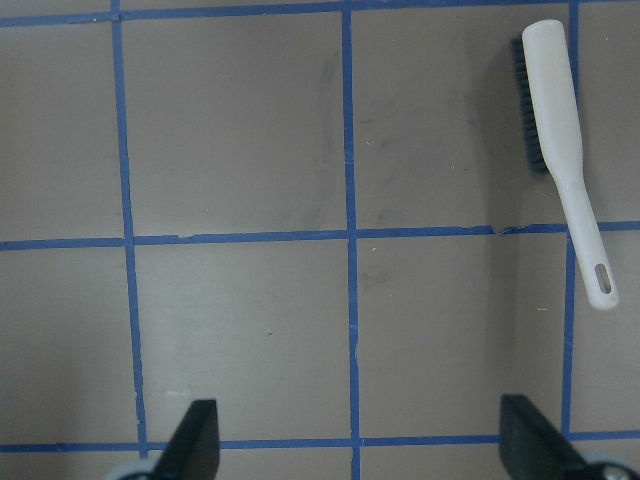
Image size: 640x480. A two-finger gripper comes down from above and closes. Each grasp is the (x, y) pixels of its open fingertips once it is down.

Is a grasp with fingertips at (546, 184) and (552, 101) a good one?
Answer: No

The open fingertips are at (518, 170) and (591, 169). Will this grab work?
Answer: Yes

